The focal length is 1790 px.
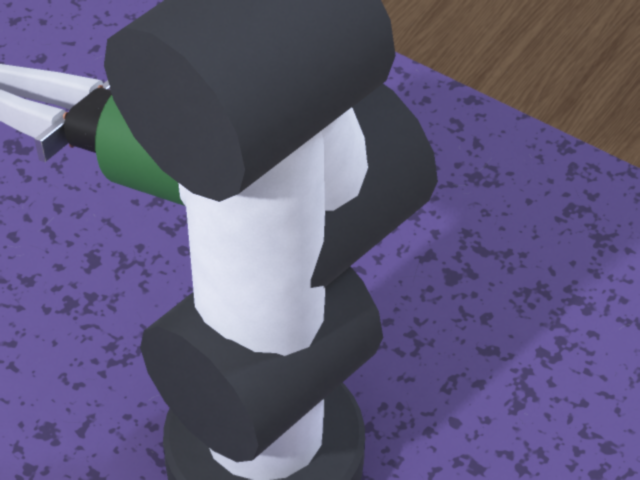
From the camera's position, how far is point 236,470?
3.703 ft

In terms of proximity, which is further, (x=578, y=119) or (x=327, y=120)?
(x=578, y=119)

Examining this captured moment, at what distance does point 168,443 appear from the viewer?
3.768 ft

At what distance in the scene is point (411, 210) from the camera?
1053mm

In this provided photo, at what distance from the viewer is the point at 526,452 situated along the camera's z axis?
46.76 inches

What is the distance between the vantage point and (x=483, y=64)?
2.319 metres

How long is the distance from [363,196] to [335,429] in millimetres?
209

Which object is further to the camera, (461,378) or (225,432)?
(461,378)

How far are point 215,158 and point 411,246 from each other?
17.62 inches

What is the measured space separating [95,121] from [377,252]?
0.277m

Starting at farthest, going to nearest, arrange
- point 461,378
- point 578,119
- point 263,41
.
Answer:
point 578,119 > point 461,378 > point 263,41

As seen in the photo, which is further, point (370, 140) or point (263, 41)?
point (370, 140)

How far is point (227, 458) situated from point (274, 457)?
1.28 inches

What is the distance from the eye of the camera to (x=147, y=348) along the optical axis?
1070 mm

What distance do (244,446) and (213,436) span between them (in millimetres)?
32

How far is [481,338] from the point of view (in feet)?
4.092

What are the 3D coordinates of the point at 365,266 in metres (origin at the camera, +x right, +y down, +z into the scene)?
(0.033, 0.019, 1.287)

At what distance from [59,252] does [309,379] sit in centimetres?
31.4

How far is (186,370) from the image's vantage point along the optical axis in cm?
104.7

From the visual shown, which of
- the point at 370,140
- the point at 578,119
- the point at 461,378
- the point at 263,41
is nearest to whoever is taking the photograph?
the point at 263,41

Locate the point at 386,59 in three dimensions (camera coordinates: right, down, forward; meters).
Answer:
(0.033, -0.091, 0.901)

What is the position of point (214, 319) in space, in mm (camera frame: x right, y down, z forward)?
(-60, 45, 1018)

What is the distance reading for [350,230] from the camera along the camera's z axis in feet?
3.303
